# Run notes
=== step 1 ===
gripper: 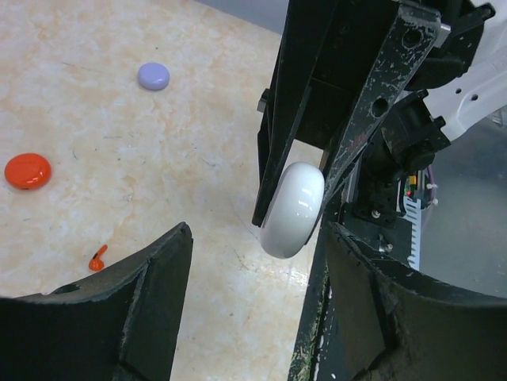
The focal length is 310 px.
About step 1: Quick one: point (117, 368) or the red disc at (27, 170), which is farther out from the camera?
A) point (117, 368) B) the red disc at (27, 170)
B) the red disc at (27, 170)
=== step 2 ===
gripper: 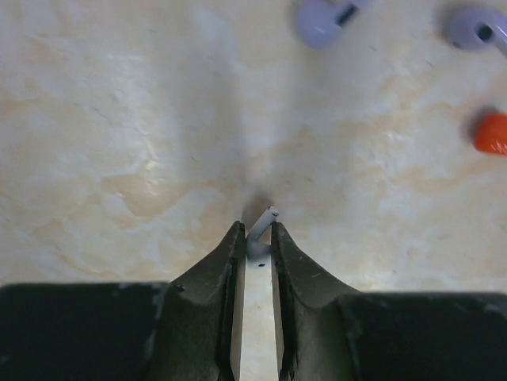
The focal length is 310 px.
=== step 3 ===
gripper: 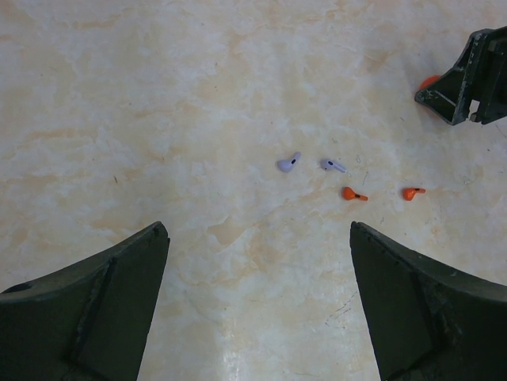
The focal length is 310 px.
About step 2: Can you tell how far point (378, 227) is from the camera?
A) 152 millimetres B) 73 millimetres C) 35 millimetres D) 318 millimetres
A) 152 millimetres
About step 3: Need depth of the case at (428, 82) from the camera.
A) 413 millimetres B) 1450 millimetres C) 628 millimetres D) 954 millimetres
A) 413 millimetres
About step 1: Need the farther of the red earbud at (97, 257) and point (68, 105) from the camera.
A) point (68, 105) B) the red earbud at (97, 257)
A) point (68, 105)
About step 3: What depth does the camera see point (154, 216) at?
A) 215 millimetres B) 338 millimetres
B) 338 millimetres
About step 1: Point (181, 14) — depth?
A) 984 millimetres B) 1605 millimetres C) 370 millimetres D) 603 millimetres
D) 603 millimetres
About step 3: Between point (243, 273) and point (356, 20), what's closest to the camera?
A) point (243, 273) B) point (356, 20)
A) point (243, 273)
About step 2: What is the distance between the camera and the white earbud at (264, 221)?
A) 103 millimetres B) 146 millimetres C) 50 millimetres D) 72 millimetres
B) 146 millimetres
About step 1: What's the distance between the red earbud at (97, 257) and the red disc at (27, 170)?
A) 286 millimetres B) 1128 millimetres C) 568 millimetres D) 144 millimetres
D) 144 millimetres
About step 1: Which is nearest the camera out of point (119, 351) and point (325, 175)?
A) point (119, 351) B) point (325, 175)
A) point (119, 351)
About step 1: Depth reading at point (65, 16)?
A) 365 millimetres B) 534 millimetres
B) 534 millimetres
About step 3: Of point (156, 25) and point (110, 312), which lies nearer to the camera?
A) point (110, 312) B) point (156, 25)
A) point (110, 312)
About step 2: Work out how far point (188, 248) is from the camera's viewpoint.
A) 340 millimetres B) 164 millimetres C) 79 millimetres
B) 164 millimetres
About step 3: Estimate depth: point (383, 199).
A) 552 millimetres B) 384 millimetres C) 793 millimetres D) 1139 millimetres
B) 384 millimetres
